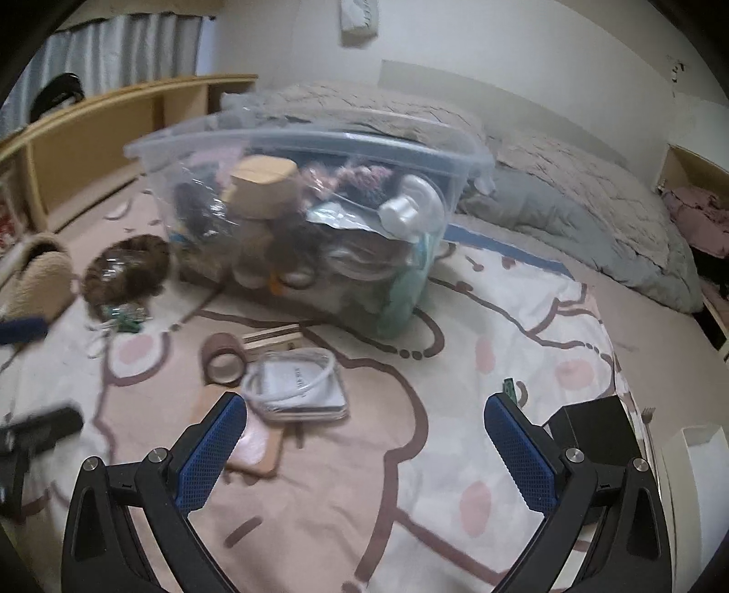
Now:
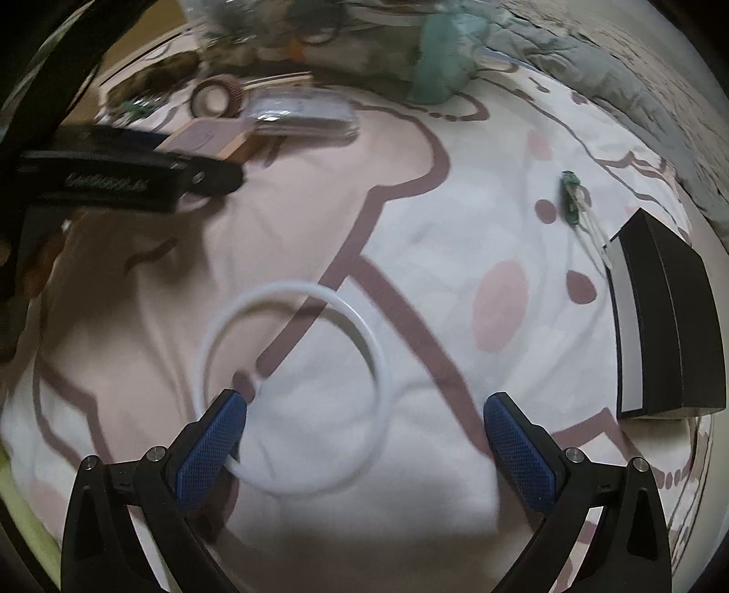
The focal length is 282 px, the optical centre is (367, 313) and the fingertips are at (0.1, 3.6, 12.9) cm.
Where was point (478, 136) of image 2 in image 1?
[440, 374]
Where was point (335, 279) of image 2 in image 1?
[386, 526]
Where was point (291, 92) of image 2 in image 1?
[288, 354]
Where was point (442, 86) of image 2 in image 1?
[406, 317]
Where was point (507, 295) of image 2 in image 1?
[480, 502]
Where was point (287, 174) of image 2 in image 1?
[321, 454]
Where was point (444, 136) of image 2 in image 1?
[416, 383]
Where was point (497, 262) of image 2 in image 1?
[469, 484]
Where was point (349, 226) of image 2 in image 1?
[380, 489]
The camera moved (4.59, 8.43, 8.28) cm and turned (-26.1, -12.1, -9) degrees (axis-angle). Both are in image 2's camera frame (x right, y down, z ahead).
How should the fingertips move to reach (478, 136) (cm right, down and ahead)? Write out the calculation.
Same point in image 1: (440, 374)
Lens distortion: too large to triangulate
Estimated depth ≈ 16.6 cm
Right of the camera ≈ 8.2 cm
Down from the camera ≈ -13.0 cm
Offset = (right, down, depth) - fingertips = (8.2, -13.0, 16.6) - (0.1, 3.6, 12.9) = (8.1, -16.6, 3.7) cm
Between the fingers? no
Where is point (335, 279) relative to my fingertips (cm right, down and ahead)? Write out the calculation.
Same point in image 1: (386, 526)
Lens distortion: too large to triangulate
Estimated depth ≈ 11.5 cm
Right of the camera = (x - centre x) * depth / focal length = (335 - 367) * 11.5 / 282 = -1.3 cm
Down from the camera = (y - centre y) * depth / focal length = (279 - 313) * 11.5 / 282 = -1.4 cm
Offset = (right, down, depth) - fingertips = (-1.3, -1.4, 11.5) - (0.1, 3.6, 12.9) = (-1.4, -5.0, -1.4) cm
Between the fingers? no
